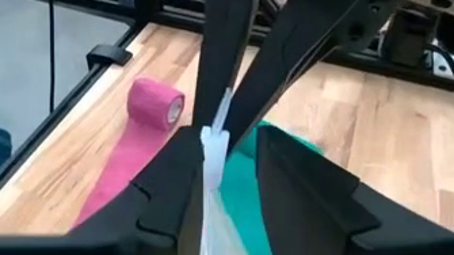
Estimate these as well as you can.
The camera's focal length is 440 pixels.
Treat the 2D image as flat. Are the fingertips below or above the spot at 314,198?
The fingertips appear above the spot at 314,198 in the 2D image.
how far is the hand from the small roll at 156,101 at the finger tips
It measures 383 mm.
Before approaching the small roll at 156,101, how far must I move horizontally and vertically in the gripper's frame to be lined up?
Move the gripper 44 mm left and 143 mm down.
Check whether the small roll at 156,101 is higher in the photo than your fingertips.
Yes.
